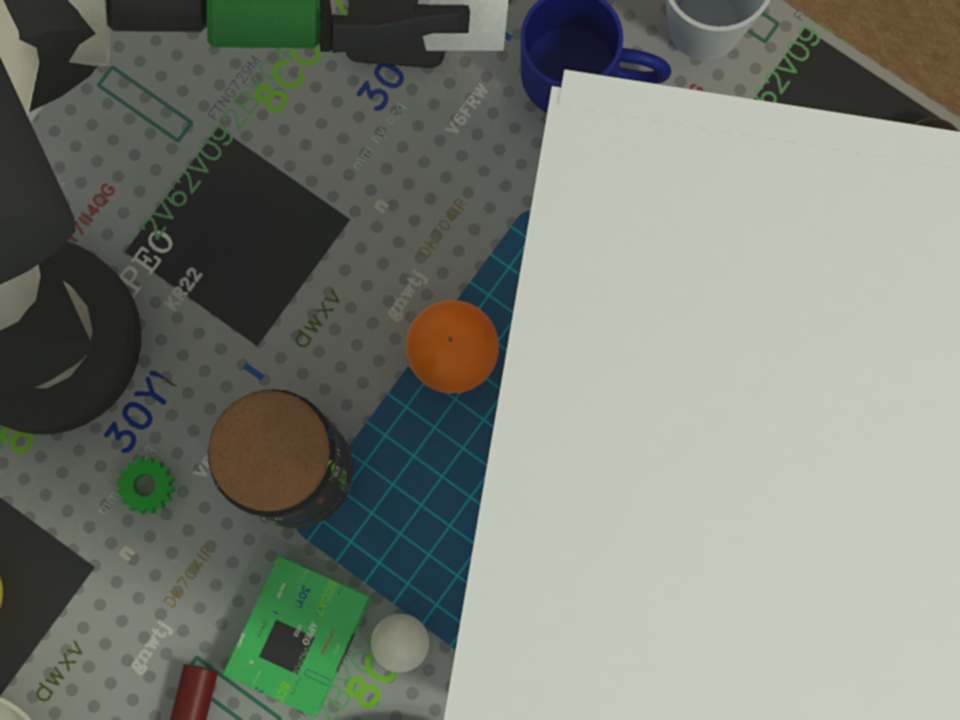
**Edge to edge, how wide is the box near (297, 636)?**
0.07 meters.

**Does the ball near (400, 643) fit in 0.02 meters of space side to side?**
No.

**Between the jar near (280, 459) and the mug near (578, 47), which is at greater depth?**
The mug.

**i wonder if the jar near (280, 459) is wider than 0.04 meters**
Yes.

